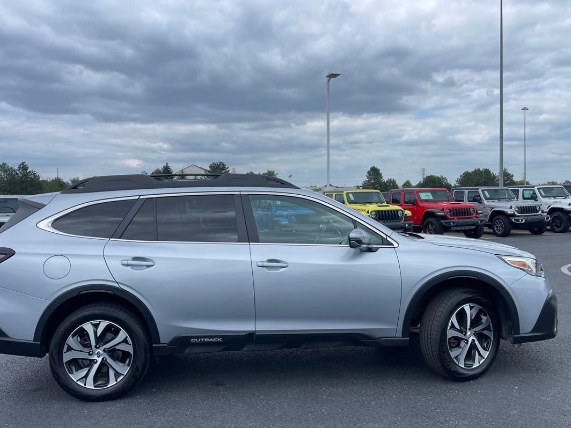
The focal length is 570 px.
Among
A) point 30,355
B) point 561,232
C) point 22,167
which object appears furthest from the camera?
point 22,167

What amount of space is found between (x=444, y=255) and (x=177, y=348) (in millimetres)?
2310

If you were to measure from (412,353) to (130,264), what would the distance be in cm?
296

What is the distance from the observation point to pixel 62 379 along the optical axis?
14.6 feet

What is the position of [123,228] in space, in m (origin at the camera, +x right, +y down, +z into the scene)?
(-1.34, 0.12, 4.69)

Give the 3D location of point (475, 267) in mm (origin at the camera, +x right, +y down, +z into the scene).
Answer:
(1593, 447, 4758)

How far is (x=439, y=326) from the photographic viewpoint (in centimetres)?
466

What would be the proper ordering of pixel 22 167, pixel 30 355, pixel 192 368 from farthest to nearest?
pixel 22 167 > pixel 192 368 > pixel 30 355

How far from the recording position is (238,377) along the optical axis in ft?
16.7

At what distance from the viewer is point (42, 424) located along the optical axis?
4133mm

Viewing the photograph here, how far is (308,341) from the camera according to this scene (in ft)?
15.1

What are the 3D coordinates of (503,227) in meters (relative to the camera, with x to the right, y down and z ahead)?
(7.89, 0.49, 20.53)

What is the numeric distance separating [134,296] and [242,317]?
863 millimetres

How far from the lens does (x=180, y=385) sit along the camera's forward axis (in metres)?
4.93

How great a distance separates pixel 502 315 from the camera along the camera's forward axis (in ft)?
16.1

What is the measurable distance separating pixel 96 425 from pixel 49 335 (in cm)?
92

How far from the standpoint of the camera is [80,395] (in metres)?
4.48

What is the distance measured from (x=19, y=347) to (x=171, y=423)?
1.39 meters

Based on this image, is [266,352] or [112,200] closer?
[112,200]

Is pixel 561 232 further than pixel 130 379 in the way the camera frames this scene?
Yes

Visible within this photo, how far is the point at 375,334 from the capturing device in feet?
15.4

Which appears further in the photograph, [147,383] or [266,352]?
[266,352]

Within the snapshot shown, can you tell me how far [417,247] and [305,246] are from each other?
965 mm
